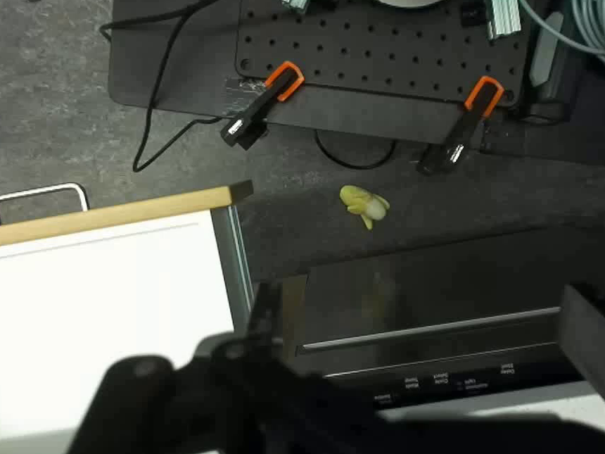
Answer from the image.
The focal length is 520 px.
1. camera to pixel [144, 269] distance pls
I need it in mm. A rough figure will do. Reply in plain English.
It's 622 millimetres away.
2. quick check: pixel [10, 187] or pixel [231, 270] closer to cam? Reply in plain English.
Pixel [231, 270] is in front.
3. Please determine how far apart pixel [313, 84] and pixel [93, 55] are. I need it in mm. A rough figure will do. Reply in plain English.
About 939 millimetres apart.
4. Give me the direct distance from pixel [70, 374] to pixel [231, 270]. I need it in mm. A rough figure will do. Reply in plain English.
Somewhere around 265 millimetres.
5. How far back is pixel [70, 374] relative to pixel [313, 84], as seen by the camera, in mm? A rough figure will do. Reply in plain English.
92 millimetres behind.
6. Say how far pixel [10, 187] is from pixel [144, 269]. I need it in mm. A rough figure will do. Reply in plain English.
Around 918 millimetres.
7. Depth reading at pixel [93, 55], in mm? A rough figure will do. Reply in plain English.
I'd say 1286 millimetres.
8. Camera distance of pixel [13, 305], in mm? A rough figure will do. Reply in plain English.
Pixel [13, 305] sits about 640 millimetres away.
